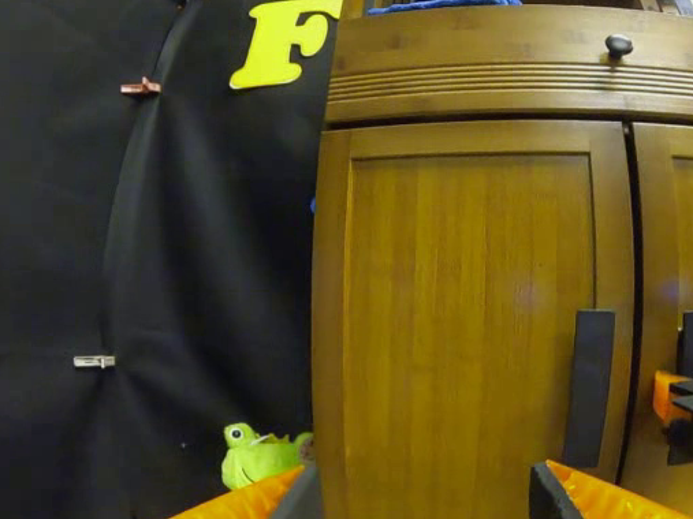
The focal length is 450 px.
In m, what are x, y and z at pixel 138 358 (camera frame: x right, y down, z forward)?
(-0.494, 0.254, 0.920)

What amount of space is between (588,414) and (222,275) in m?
0.804

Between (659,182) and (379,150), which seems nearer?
(659,182)

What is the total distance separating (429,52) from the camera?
15.15 inches

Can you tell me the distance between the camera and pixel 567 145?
332 millimetres

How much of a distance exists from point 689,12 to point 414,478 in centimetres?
87.6

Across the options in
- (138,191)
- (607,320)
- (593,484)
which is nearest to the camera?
(593,484)

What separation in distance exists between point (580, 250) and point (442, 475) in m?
0.266

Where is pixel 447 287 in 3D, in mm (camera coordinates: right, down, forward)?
(86, 27, 365)

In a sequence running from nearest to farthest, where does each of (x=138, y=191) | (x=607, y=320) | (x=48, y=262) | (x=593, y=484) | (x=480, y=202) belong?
(x=593, y=484) < (x=607, y=320) < (x=480, y=202) < (x=48, y=262) < (x=138, y=191)

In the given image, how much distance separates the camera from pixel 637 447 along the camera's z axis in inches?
11.26

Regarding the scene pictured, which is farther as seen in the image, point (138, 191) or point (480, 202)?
point (138, 191)

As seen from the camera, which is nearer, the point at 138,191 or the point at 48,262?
the point at 48,262

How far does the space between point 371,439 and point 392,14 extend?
0.497m

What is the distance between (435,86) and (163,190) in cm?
78.9

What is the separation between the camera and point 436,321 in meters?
0.366

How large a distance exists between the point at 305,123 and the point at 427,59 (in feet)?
1.872

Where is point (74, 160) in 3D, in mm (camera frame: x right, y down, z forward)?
(-599, -238, 794)

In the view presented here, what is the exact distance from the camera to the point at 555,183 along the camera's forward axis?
338 millimetres

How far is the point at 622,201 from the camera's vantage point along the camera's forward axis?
315 millimetres

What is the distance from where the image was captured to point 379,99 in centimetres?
39.6

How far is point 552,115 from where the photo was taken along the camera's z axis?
342 mm

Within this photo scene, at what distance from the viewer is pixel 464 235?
36.3 centimetres
